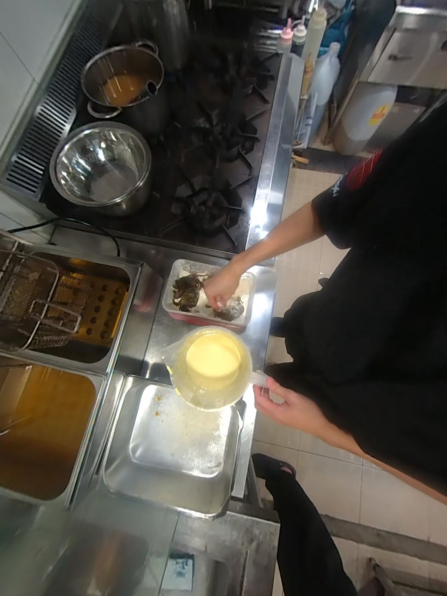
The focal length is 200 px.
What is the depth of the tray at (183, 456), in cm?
53.0
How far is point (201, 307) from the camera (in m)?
0.567
